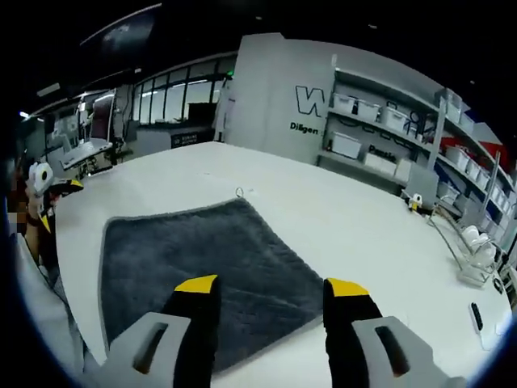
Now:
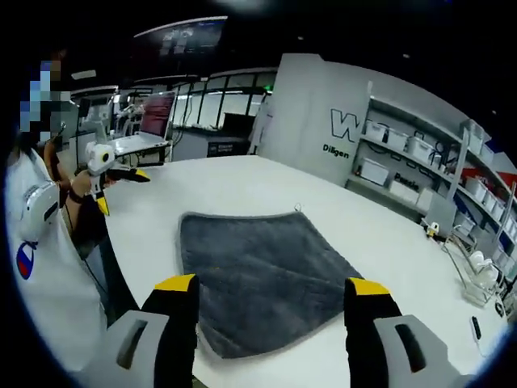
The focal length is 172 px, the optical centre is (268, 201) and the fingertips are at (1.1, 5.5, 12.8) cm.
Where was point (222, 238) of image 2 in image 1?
[145, 242]
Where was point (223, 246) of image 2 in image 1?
[144, 252]
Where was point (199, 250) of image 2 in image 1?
[120, 260]
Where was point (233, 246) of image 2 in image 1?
[155, 251]
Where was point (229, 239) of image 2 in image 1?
[152, 243]
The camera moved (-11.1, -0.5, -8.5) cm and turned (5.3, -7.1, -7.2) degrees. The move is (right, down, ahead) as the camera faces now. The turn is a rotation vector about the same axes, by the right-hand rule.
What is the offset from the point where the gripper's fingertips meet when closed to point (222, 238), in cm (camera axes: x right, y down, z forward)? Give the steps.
Same point in image 1: (145, 242)
Lens distortion: too large to triangulate
Depth ~ 36.6 cm
Right of the camera ~ -10.3 cm
Down from the camera ~ 8.0 cm
From the fingertips = (right, down, depth) - fingertips = (-10.3, 8.0, 36.6) - (1.1, 5.5, 12.8) = (-11.4, 2.5, 23.8) cm
Is that point where the fingertips would close? no
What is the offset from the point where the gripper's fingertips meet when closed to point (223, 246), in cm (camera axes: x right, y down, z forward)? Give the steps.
Same point in image 1: (144, 252)
Lens distortion: too large to triangulate
Depth ~ 34.3 cm
Right of the camera ~ -9.6 cm
Down from the camera ~ 9.3 cm
From the fingertips = (right, down, depth) - fingertips = (-9.6, 9.3, 34.3) - (1.1, 5.5, 12.8) = (-10.7, 3.8, 21.5) cm
Is that point where the fingertips would close? no
